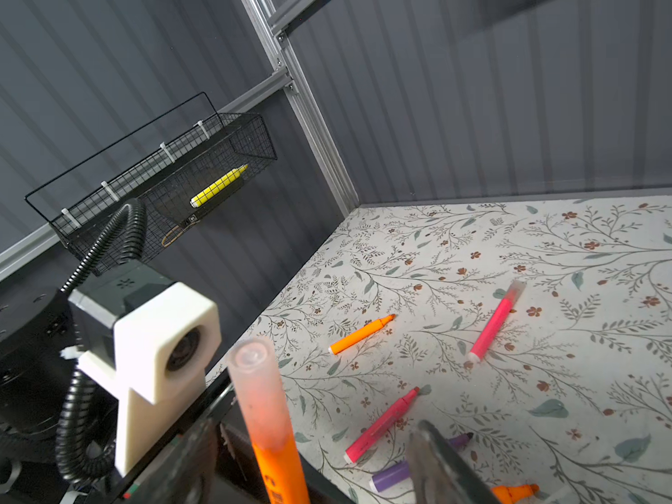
Operator: If you rotated the image a half turn, which side of the purple pen at (393, 475) would the pen cap at (252, 366) be on, right or left?
Robot: right
Operator: To avoid crossing, the arm entering from the image's left edge should take which object, the pen cap at (252, 366) or the purple pen at (393, 475)?
Robot: the pen cap
Operator: If the arm drove the camera straight at either of the pen cap at (252, 366) or the pink pen at (366, 441) at the same speed, which would leave less time to stop before impact?
Robot: the pen cap
Operator: With only the camera's flash lighting them and equally reflective surfaces, which should I tell someone will look brighter, the pen cap at (252, 366) or the pink pen at (366, 441)?
Robot: the pen cap
